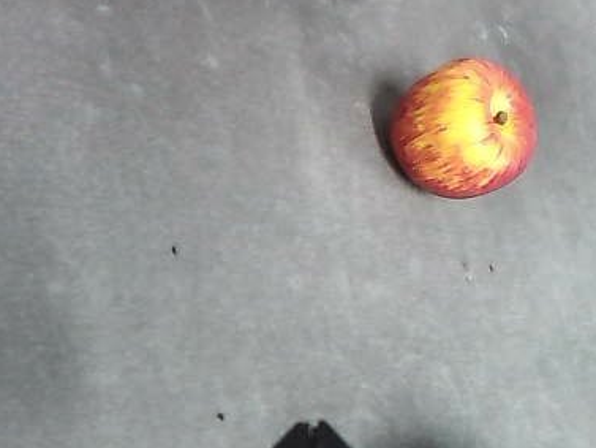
In this image, is the apple at (462, 125) narrower than 0.04 m? Answer yes or no.
no
Find the depth of the apple at (462, 125). (in m) Number only.
0.382
